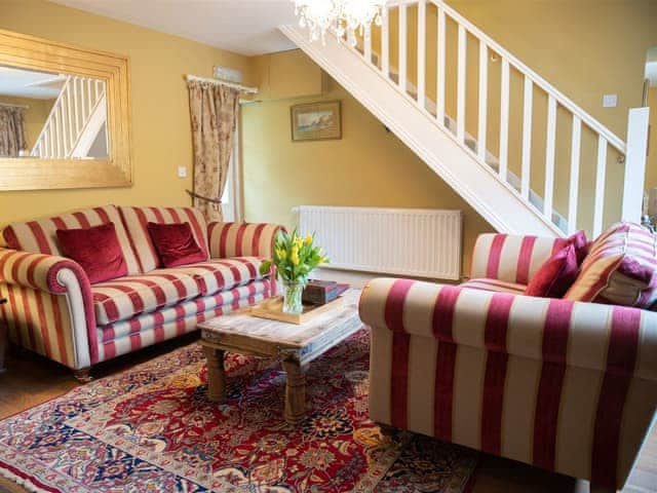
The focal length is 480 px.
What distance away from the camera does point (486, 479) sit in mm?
1842

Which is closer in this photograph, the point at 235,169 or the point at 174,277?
the point at 174,277

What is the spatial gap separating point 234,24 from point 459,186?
240 centimetres

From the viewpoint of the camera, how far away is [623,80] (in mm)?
3693

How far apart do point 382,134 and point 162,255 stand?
7.82 ft

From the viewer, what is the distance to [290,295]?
2500mm

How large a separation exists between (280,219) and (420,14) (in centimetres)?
266

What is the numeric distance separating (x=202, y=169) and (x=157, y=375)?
8.11ft

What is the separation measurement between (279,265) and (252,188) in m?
3.42

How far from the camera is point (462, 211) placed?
436cm

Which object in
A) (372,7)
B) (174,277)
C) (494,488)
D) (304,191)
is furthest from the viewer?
(304,191)

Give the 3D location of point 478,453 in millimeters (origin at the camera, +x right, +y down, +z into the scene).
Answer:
(627, 863, 1998)

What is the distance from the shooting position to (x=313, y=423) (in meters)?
2.23

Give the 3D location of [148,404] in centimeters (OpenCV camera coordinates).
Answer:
(-92, 80, 244)

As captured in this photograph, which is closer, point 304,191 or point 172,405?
point 172,405

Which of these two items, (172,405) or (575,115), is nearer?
(172,405)

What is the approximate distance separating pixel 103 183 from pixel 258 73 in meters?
2.23

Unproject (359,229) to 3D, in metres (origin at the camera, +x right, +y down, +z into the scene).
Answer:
(0.32, -0.17, 4.84)

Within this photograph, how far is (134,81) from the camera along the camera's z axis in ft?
13.5

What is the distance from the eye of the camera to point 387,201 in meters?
4.78

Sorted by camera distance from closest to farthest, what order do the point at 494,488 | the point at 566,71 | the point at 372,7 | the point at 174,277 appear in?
the point at 494,488 → the point at 372,7 → the point at 174,277 → the point at 566,71

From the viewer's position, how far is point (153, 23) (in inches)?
160

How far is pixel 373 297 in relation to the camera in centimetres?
183
